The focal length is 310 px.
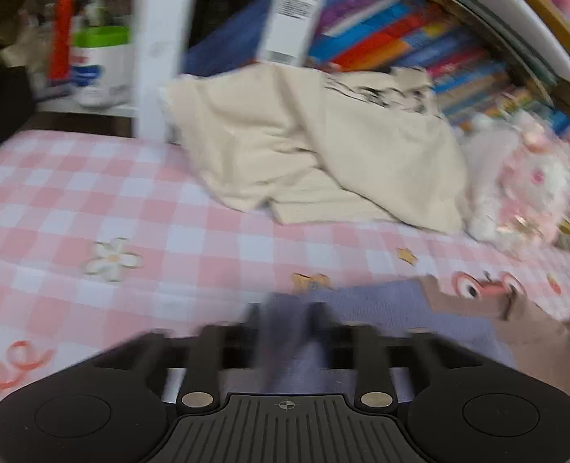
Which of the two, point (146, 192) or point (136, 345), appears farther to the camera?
point (146, 192)

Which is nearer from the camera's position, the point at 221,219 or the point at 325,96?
the point at 221,219

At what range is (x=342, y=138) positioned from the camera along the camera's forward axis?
281 millimetres

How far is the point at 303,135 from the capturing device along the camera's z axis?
0.274m

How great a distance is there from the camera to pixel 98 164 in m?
0.248

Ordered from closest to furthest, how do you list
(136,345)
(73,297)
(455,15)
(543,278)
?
(136,345)
(73,297)
(455,15)
(543,278)

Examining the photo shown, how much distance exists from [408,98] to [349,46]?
0.095m

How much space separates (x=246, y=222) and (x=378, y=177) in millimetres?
139

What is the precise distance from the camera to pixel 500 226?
0.312 m

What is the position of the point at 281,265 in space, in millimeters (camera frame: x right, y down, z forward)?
(-3, 24, 221)

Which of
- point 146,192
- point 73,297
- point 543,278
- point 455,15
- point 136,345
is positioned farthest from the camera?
point 543,278

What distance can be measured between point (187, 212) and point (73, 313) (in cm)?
11.8

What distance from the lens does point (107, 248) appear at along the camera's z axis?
18.6 cm

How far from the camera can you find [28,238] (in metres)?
0.167

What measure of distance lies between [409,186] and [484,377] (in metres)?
0.266

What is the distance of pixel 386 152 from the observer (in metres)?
0.294

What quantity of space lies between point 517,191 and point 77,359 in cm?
43.6

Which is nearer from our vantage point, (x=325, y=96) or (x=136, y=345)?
(x=136, y=345)

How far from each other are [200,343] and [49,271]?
150 millimetres

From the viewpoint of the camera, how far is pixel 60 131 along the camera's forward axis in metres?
0.271

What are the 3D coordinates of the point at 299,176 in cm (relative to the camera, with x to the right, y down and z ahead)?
(1.3, -4.9, 27.2)

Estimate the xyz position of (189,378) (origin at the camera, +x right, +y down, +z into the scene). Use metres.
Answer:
(-0.024, 0.036, 0.067)

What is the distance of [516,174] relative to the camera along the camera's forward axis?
0.910ft
